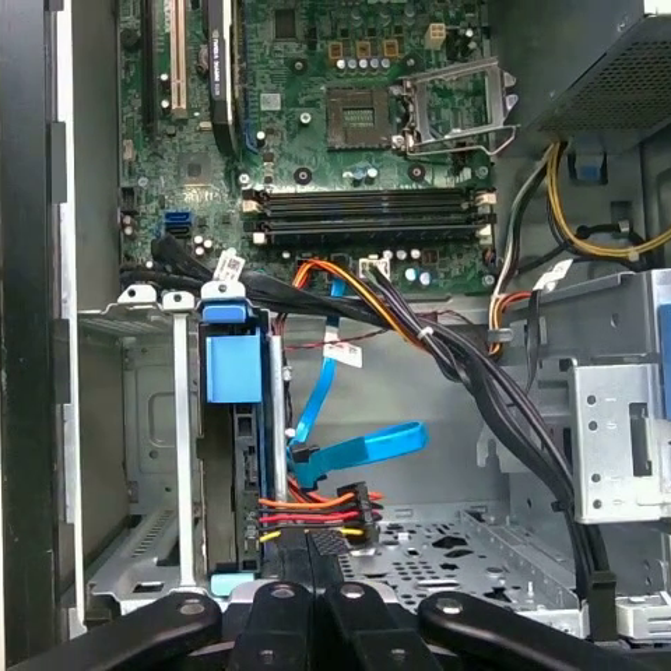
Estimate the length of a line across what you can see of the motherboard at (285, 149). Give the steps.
Actual size ≈ 23.8 cm
Edges: (122, 149), (491, 149)
Size in the image = 491 - 122 = 369 px
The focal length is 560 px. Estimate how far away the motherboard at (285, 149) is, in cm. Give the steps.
Depth = focal length · actual size / size in the image = 560 · 23.8 / 369 = 36.1 cm
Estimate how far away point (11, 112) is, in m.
0.206
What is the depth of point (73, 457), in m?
0.206
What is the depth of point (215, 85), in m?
0.297
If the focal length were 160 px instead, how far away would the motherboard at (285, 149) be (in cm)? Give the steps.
Depth = focal length · actual size / size in the image = 160 · 23.8 / 369 = 10.3 cm
